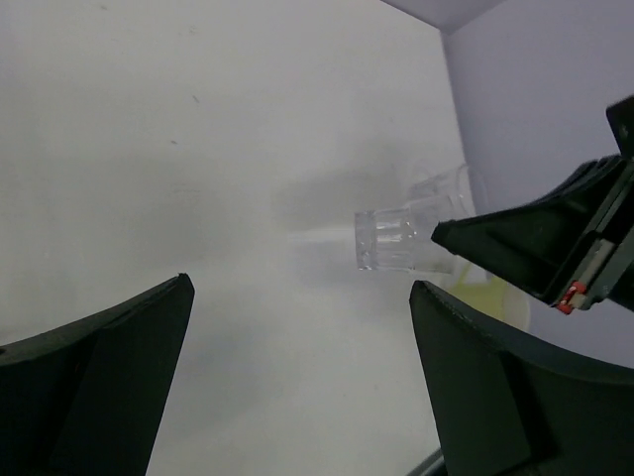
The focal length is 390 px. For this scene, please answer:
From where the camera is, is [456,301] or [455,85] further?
[455,85]

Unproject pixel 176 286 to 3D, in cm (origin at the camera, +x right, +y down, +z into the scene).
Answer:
(-4.9, 1.6, 13.6)

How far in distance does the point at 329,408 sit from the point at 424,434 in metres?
0.19

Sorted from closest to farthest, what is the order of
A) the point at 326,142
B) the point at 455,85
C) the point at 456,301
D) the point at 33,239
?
the point at 456,301
the point at 33,239
the point at 326,142
the point at 455,85

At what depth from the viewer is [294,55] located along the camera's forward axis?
18.92 inches

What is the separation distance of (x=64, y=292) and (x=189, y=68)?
0.784 ft

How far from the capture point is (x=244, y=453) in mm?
366

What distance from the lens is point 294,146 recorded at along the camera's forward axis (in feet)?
1.51

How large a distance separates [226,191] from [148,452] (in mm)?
303

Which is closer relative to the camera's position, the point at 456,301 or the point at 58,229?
the point at 456,301

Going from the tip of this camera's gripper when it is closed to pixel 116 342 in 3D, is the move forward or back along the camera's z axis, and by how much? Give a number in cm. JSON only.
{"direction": "back", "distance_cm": 5.4}

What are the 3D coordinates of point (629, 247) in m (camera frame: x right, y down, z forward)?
(0.181, 0.004, 0.221)

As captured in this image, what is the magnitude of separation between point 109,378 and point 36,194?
26.1 cm

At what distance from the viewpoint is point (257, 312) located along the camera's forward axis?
39.6 cm

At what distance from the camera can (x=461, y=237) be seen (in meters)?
0.27

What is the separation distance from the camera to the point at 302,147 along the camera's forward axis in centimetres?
46.8

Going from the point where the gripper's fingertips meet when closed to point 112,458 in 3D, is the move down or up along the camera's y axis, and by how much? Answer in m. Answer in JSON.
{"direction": "down", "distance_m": 0.036}

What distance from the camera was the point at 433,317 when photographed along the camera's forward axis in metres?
0.12

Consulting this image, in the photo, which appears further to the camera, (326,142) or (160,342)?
(326,142)

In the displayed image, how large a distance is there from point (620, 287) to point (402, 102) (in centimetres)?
46.1

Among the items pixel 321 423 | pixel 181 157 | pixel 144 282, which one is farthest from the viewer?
pixel 321 423

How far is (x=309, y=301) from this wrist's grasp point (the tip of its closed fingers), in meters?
0.30

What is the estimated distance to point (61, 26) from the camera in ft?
1.03

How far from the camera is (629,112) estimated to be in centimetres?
26.0

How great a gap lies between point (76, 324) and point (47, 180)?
253 mm

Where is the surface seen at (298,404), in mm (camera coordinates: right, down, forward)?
(-18, 175, 413)

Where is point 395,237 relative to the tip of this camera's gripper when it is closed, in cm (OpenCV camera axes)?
(6.9, -2.0, 15.7)
